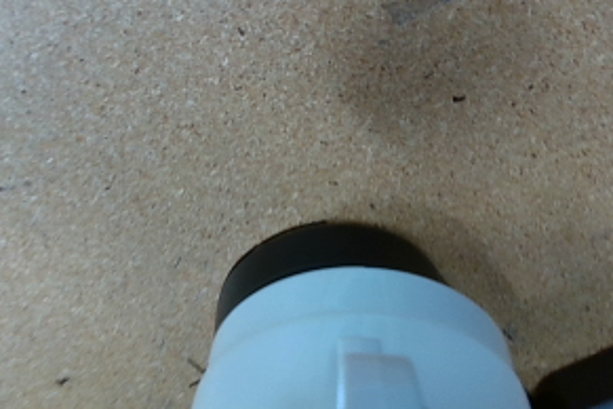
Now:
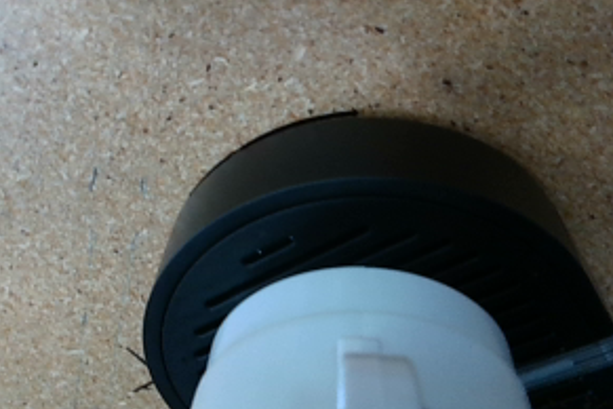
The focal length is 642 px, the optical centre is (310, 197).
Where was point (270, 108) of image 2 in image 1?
[279, 221]
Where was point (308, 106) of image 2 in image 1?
[299, 219]
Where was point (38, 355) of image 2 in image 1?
[129, 368]
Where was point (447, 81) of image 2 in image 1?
[371, 205]
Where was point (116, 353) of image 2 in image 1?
[180, 362]
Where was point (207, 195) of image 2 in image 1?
[247, 270]
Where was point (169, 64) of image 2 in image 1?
[225, 203]
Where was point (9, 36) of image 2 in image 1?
[140, 194]
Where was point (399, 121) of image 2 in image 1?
[348, 226]
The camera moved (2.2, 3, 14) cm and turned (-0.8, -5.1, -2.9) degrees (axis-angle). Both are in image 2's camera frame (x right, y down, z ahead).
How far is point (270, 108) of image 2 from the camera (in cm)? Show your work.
Match in image 1: (279, 221)
Lens distortion: small
With the camera's turn undone = (279, 221) rotated by (0.8, 5.1, 2.9) degrees = (335, 212)
Shift in y = 212 − 108 = 104 px
Pixels from centre = 212 − 197 = 15 px
Depth = (focal length × move down − pixels from centre × move ahead) / shift = (642 × 3 − 15 × 14) / 104 = (1926 − 210) / 104 = 1716 / 104 = 16.5 cm
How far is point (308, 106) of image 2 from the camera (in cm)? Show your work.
Match in image 1: (299, 219)
Lens distortion: small
With the camera's turn undone = (299, 219) rotated by (0.8, 5.1, 2.9) degrees = (355, 211)
Shift in y = 211 − 106 = 105 px
Pixels from centre = 211 − 197 = 14 px
Depth = (focal length × move down − pixels from centre × move ahead) / shift = (642 × 3 − 14 × 14) / 105 = (1926 − 196) / 105 = 1730 / 105 = 16.5 cm
